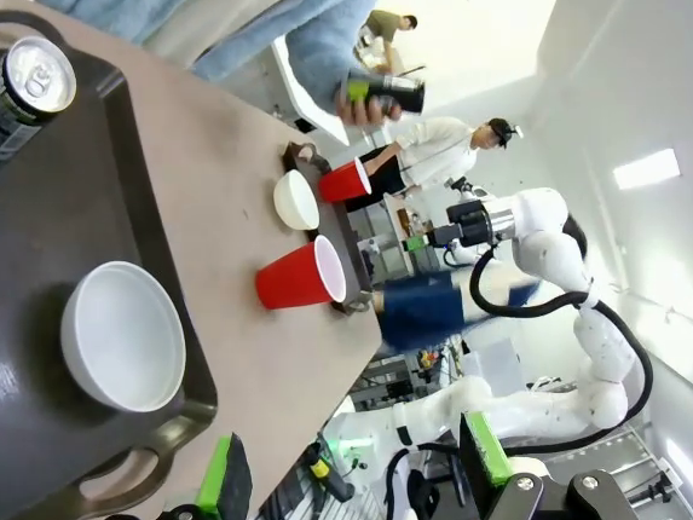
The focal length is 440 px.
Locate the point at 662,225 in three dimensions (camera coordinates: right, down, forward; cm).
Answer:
(225.7, -25.6, 256.5)

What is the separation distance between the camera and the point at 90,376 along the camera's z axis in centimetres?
23.6

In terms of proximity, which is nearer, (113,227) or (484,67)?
(113,227)

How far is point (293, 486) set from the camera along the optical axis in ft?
2.486

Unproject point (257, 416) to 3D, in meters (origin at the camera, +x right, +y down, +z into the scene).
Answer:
(-0.108, 0.190, 0.503)

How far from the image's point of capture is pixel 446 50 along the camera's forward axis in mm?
3969

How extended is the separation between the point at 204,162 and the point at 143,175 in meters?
0.183

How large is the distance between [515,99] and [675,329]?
8.945 feet

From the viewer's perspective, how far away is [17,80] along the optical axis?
0.168m

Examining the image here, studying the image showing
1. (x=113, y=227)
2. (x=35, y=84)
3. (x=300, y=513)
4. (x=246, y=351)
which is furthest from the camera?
(x=300, y=513)

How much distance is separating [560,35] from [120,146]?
12.319 feet

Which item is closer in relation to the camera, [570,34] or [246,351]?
[246,351]

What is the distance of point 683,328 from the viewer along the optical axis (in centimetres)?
251.9

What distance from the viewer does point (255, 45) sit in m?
0.648

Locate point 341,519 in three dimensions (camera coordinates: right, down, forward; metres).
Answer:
(-0.008, 0.597, 0.891)

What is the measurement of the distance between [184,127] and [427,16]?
4.267 metres

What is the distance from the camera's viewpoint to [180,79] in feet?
1.891

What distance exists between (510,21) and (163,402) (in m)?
4.609

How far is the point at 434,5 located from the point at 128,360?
4645 millimetres

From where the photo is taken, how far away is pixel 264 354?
0.572m

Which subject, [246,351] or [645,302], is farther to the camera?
[645,302]

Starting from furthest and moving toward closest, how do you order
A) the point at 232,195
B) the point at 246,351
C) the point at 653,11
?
the point at 653,11, the point at 232,195, the point at 246,351

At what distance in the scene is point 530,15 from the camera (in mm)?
3653
